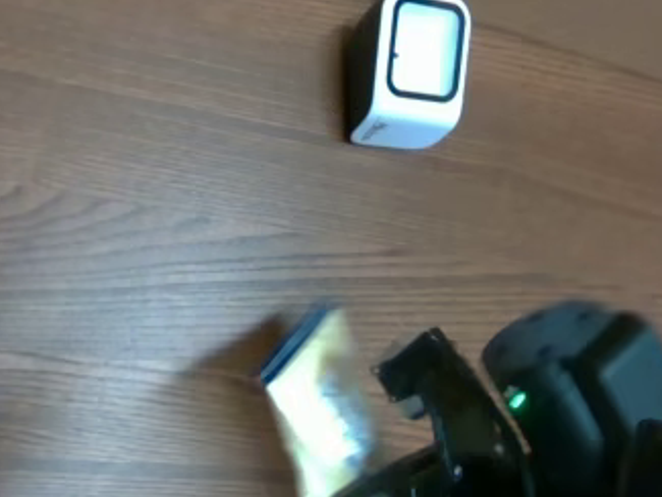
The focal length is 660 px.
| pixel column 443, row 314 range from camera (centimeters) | 62.2 |
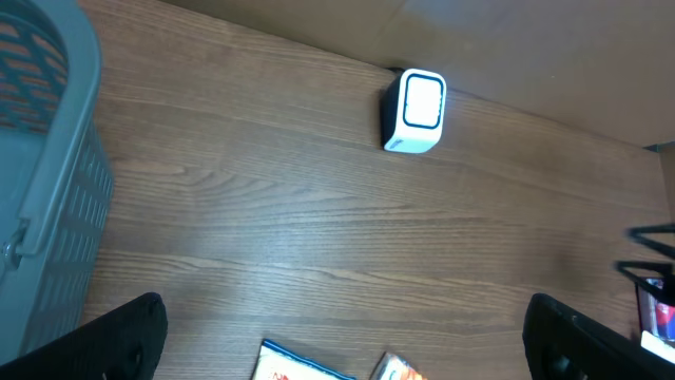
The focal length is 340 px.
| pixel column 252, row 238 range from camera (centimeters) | 49.3 |
